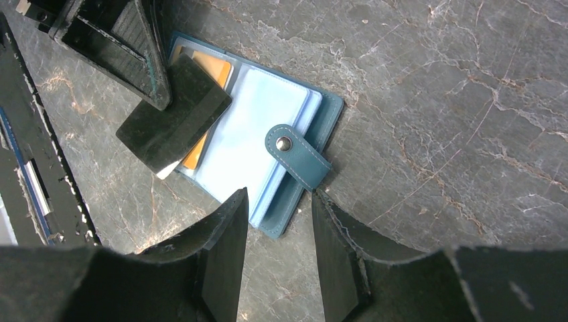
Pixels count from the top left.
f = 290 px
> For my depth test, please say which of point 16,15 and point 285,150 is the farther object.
point 16,15
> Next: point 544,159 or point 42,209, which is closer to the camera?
point 544,159
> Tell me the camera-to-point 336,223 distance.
0.095 m
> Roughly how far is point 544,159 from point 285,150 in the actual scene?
0.134 m
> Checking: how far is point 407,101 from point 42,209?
0.379 m
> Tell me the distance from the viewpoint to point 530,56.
0.148 m
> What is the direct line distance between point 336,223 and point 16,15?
0.467 m
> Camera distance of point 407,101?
0.171 m
